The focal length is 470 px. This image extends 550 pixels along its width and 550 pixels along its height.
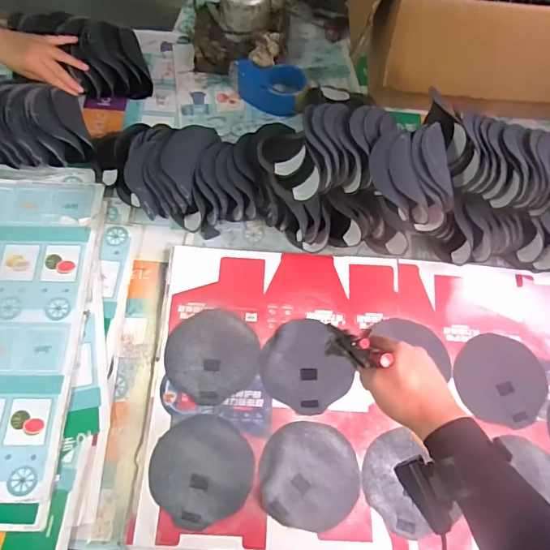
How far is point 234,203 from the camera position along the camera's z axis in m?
0.817

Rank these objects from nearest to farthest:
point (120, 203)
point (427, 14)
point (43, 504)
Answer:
point (43, 504) → point (427, 14) → point (120, 203)

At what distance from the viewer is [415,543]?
0.661 metres

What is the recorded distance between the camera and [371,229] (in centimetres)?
82.5

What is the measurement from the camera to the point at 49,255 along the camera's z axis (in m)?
0.816

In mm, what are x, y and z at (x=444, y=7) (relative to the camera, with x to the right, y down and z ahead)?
(275, -434, 762)

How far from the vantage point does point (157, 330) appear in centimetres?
77.9

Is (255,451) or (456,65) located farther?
(456,65)

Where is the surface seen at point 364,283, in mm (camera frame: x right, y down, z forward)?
(156, 15, 818)

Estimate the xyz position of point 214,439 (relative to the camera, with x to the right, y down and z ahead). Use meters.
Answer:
(-0.091, 0.247, 0.707)

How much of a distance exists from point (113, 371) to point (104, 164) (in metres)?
0.409

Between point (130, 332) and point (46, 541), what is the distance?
31.2 cm

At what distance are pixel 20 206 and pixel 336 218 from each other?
21.56 inches

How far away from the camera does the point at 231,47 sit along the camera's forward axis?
3.337 feet

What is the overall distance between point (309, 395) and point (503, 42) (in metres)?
0.683

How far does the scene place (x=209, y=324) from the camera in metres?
0.782

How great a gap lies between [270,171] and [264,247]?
0.447ft

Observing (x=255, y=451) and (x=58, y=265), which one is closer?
(x=255, y=451)

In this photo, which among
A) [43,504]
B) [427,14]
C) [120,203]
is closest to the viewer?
[43,504]

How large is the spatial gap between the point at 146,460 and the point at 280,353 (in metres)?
0.256

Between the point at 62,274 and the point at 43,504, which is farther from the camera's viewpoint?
the point at 62,274

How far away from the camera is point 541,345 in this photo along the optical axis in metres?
0.807

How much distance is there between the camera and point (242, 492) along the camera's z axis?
2.223 ft
